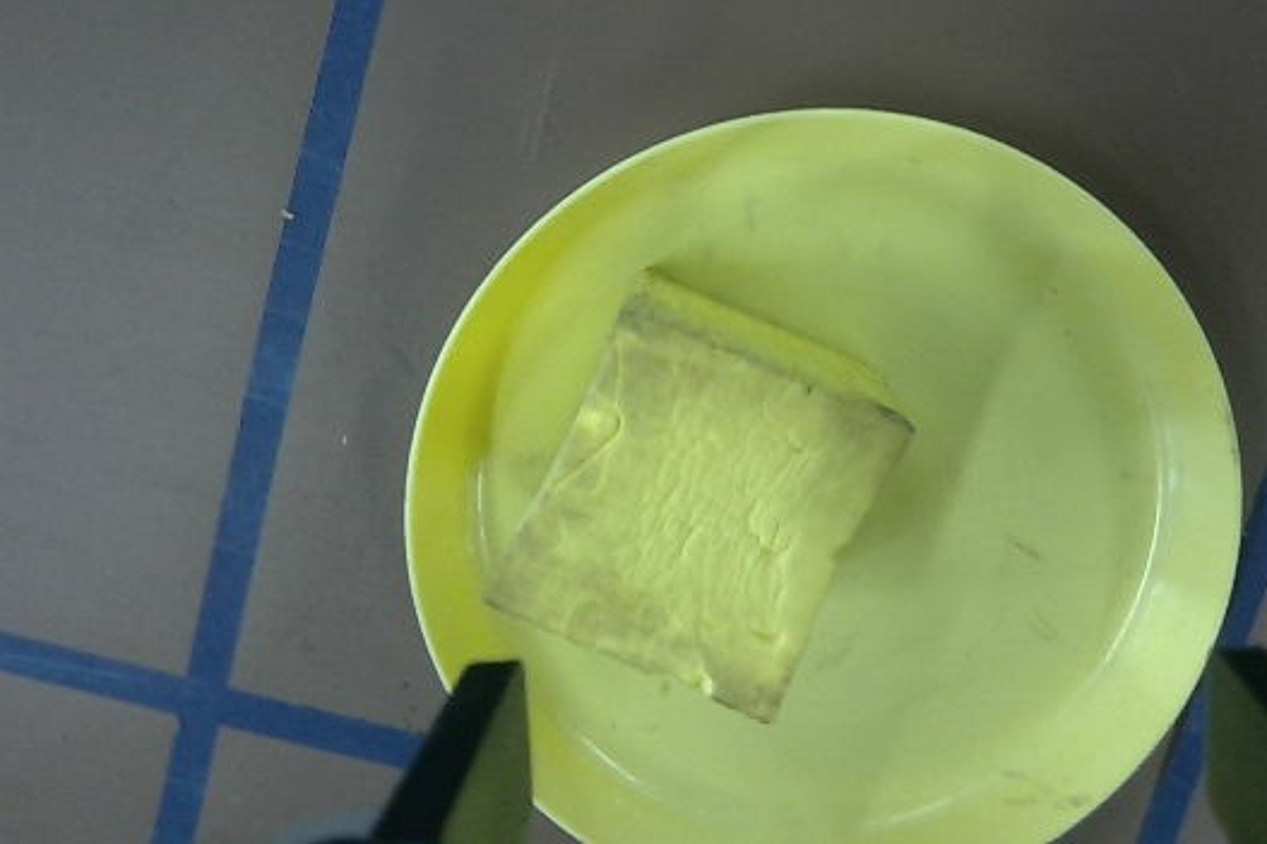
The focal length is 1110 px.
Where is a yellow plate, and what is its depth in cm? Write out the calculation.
Position in the image: (1018, 626)
Edge pixels: (409, 477), (1236, 477)
Apparent size = 1236 - 409 = 827 px
True size ~ 18.5 cm
Depth = focal length * true size / apparent size = 1110 * 18.5 / 827 = 24.8 cm
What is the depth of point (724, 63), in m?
0.250
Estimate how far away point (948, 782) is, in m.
0.271
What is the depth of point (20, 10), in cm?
24.2
